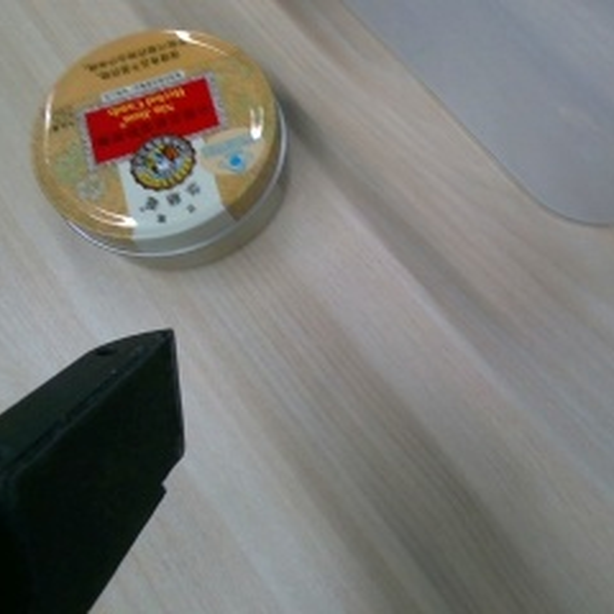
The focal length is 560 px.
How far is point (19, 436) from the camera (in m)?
0.060
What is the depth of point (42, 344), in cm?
16.3
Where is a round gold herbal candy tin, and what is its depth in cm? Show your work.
Location: (157, 141)
Edges: (34, 147), (285, 147)
Size in the image = 285 - 34 = 251 px
Physical size ~ 7.0 cm
Distance from the camera = focal length * physical size / size in the image = 560 * 7.0 / 251 = 15.6 cm
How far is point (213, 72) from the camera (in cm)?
16.2
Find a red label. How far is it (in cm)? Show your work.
Location: (172, 111)
Edges: (89, 139), (212, 102)
Size in the image = sqrt((212 - 89)**2 + (139 - 102)**2) = 128 px
Physical size ~ 3.6 cm
Distance from the camera = focal length * physical size / size in the image = 560 * 3.6 / 128 = 15.8 cm
